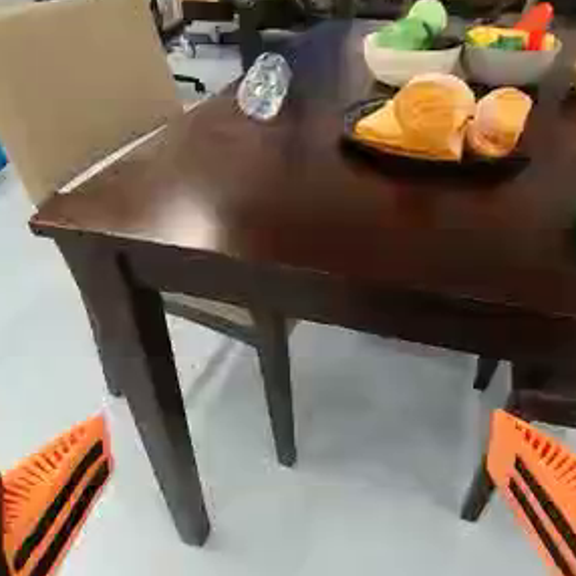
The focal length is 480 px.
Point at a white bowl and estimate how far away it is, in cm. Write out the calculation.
Pixel: (393, 69)
Edges: (366, 57), (453, 70)
Size in pixels = sqrt((453 - 366)**2 + (70 - 57)**2) = 88 px
Real size ~ 14.4 cm
Depth = focal length * real size / size in pixels = 480 * 14.4 / 88 = 78.5 cm
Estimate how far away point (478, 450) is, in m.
1.040
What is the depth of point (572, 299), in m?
0.372
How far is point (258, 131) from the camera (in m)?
0.649
